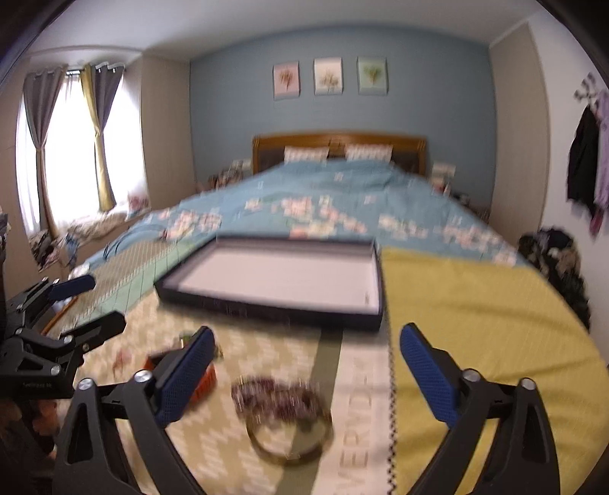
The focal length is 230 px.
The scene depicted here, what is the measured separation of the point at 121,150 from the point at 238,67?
1.634m

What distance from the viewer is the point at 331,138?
2.052m

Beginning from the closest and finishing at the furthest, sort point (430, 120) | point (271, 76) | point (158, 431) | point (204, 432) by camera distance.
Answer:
point (158, 431) → point (204, 432) → point (430, 120) → point (271, 76)

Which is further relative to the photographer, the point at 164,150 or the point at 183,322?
the point at 164,150

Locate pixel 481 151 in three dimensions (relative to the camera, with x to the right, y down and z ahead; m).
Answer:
(1.817, -1.158, 1.698)

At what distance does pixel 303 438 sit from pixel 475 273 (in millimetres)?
354

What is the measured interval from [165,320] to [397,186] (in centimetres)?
161.3

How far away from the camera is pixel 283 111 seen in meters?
2.095

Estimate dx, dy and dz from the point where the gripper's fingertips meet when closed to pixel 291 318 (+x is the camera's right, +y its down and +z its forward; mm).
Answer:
(-16, 20, 110)

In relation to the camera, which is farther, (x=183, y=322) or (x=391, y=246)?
(x=391, y=246)

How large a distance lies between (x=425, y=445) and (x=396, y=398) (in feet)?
0.168

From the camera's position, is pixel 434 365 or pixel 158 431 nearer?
pixel 158 431

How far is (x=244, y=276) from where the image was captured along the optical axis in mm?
344

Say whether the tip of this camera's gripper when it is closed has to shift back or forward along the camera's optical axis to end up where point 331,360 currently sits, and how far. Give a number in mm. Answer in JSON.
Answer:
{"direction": "forward", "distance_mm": 77}

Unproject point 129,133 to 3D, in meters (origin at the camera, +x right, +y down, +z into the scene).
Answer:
(-1.951, -1.442, 1.728)

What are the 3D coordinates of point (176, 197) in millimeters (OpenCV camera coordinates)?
(-1568, -797, 2436)

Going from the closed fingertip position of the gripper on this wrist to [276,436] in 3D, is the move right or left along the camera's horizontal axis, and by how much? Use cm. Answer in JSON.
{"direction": "left", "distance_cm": 2.3}

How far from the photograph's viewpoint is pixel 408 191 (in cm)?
129.9

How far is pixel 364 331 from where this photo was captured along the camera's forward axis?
22.7cm

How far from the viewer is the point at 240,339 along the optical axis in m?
0.233

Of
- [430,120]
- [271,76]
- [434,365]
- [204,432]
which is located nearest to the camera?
[434,365]

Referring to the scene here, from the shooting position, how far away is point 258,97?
2068mm

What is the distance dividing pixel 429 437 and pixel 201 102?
130.52 inches

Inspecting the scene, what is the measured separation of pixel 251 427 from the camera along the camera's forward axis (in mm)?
144

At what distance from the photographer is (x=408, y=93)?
167.8 cm

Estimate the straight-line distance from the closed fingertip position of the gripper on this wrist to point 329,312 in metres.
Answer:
0.098

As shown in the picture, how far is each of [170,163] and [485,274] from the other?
2.958 metres
